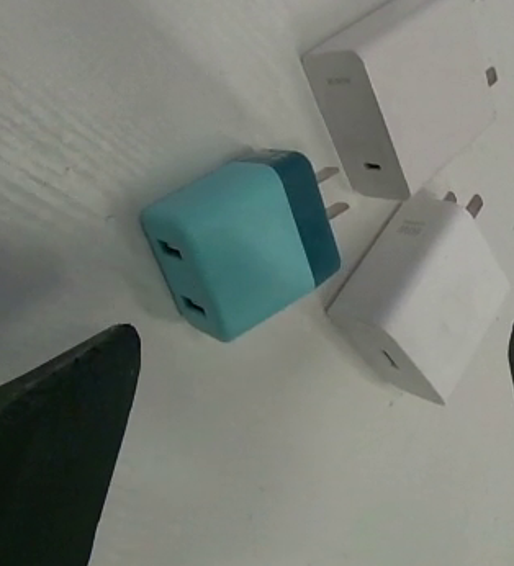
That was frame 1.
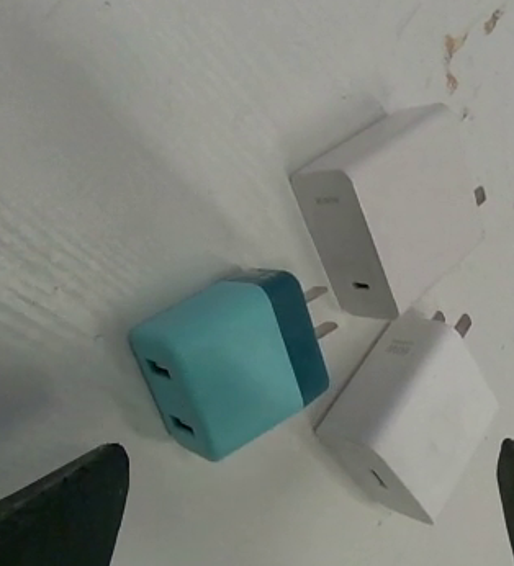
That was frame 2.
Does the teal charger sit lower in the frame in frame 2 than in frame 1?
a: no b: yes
b
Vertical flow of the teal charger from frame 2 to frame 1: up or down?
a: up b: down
a
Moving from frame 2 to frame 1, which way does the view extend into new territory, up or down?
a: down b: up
a
